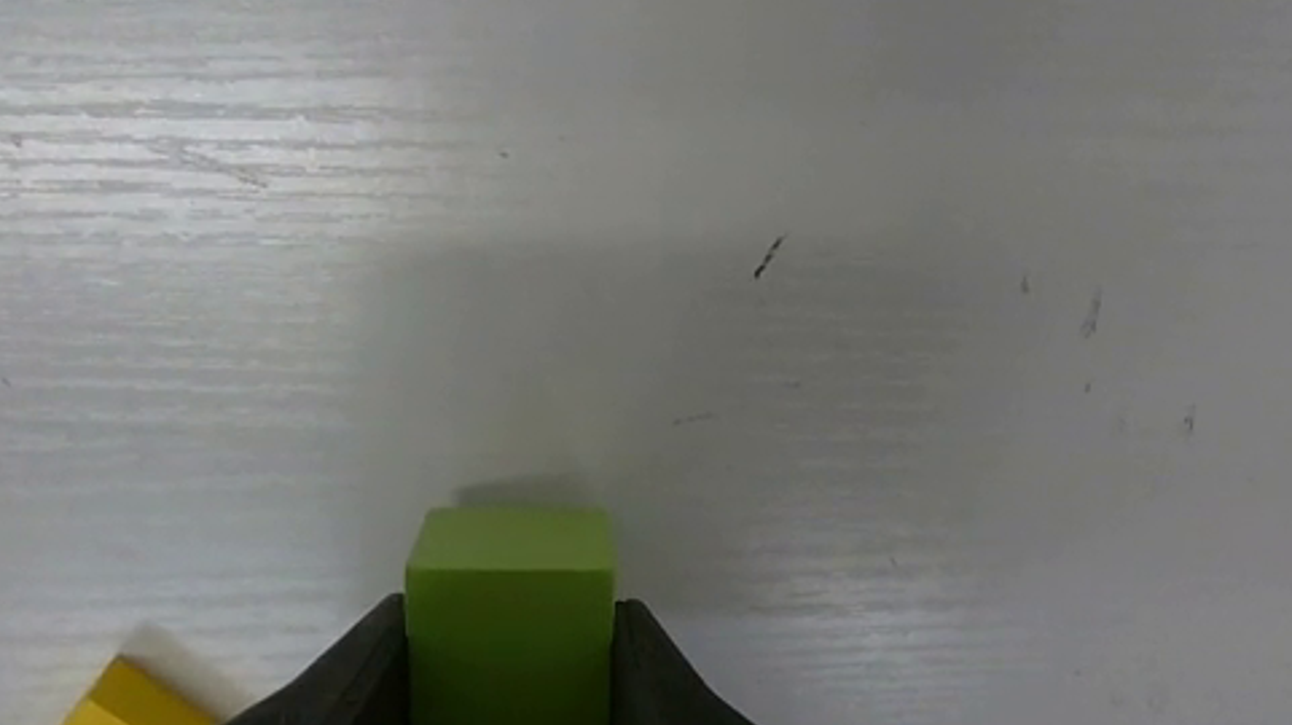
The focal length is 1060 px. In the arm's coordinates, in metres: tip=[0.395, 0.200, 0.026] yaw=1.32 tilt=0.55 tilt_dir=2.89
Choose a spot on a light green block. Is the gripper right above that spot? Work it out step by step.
Light green block: at (514, 578)
Where the gripper would land: (514, 624)
Offset right in the image ≈ 0.002 m
Offset up in the image ≈ 0.016 m
Image right, in the arm's axes = (cos(yaw), sin(yaw)) = (cos(1.32), sin(1.32)) = (0.248, 0.969)
Image up, in the arm's axes = (-sin(yaw), cos(yaw)) = (-0.969, 0.248)
Move = offset right × image right + offset up × image up = 0.002 × (0.248, 0.969) + 0.016 × (-0.969, 0.248) = (-0.015, 0.006) m
Goal = tip + move = (0.395, 0.200) + (-0.015, 0.006) = (0.380, 0.206) m
Distance to move = √((-0.015)² + 0.006²) = 0.016 m
Lined up (within 0.02 m)? 0.016 < 0.02, so yes
